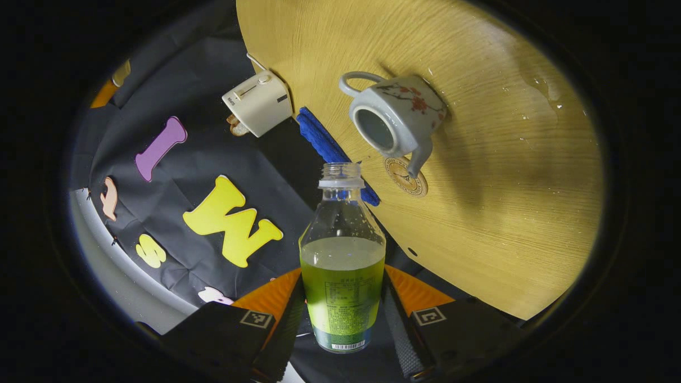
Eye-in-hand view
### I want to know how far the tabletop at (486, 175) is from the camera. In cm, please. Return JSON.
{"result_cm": 12.2}

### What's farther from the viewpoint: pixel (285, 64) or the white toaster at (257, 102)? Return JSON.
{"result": "white toaster at (257, 102)"}

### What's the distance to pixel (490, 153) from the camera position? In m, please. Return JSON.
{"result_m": 0.104}

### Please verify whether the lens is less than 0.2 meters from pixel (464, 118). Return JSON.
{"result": true}

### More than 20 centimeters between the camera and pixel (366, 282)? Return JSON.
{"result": false}

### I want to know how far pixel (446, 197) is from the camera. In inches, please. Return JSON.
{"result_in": 8.1}

